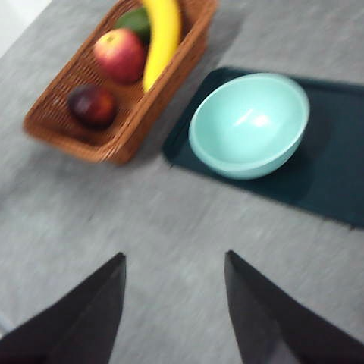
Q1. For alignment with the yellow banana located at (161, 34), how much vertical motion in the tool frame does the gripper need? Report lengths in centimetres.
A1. 9.0 cm up relative to the gripper axis.

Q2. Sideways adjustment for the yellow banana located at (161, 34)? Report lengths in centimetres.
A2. Approximately 1.6 cm left.

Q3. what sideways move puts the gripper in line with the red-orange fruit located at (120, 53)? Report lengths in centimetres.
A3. Looks like 7.6 cm left.

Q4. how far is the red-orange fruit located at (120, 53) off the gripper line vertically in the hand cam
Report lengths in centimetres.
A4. Estimate: 6.5 cm up.

